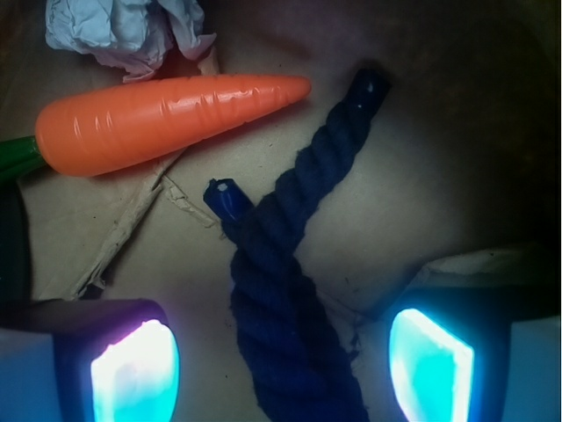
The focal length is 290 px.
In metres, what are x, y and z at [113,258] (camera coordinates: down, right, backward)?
(0.017, -0.062, -0.114)

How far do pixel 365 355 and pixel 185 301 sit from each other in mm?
73

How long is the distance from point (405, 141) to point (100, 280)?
5.14 inches

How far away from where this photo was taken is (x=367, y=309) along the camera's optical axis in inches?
4.28

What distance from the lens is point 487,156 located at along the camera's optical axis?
0.342 feet

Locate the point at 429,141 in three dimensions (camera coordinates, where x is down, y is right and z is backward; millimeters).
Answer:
(-28, 61, -106)

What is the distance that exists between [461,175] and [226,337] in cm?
11.0

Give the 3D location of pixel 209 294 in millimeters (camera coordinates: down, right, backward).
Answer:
(31, -23, -115)

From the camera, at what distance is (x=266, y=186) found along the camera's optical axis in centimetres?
11.5

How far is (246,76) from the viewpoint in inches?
3.62

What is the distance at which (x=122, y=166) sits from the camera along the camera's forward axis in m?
0.102

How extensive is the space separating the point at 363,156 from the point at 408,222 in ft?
0.098

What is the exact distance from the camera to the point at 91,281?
0.373 feet

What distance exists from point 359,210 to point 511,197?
0.059 metres

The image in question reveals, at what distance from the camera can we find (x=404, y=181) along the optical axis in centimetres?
10.7

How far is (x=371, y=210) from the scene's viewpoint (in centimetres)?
10.8

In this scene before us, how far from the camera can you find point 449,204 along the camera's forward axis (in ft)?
0.348

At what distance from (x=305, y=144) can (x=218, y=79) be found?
0.133 feet
